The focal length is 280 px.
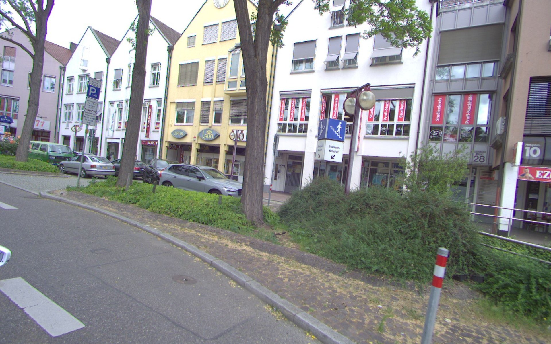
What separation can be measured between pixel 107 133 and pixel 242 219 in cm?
3073

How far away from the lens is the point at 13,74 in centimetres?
3834

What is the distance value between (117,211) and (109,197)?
60.8 inches

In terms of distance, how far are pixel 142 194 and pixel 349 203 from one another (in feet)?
21.2

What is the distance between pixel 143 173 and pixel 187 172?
9199 millimetres

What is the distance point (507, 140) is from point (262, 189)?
11.2 metres

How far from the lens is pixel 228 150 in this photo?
22.8 metres

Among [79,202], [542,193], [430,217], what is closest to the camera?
[430,217]

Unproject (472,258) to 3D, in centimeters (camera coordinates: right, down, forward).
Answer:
(307, 119, 444)

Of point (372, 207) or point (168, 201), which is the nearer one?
point (372, 207)

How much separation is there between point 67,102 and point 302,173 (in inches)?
1296

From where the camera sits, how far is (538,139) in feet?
36.8

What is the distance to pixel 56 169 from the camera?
16.5 meters

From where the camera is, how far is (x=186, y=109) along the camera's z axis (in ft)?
81.9

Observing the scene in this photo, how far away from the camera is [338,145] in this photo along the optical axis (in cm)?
1016

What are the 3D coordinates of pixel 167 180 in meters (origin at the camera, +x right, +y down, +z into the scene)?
(-5.10, 0.03, 13.23)

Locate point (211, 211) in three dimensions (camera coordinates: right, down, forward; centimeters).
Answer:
(-162, 77, 703)

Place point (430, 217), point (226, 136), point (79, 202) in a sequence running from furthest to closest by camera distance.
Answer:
point (226, 136) > point (79, 202) > point (430, 217)

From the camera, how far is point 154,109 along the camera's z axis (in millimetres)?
27302

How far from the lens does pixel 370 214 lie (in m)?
6.35

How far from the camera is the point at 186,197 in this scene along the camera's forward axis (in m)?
8.05

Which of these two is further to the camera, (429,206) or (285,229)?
(285,229)

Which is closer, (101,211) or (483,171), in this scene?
(101,211)
